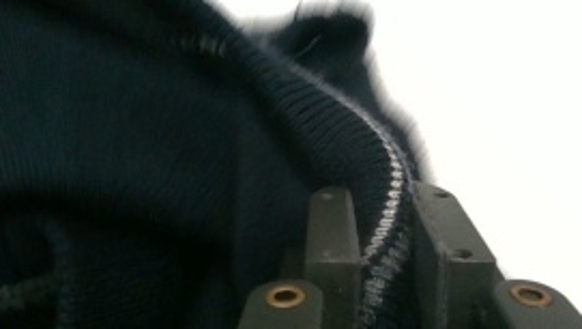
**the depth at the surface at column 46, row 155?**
Approximately 130 millimeters.

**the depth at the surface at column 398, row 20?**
Approximately 240 millimeters.

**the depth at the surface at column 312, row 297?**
Approximately 68 millimeters.

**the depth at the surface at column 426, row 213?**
Approximately 90 millimeters.

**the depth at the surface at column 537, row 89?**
Approximately 196 millimeters.

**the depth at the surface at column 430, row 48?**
Approximately 224 millimeters.

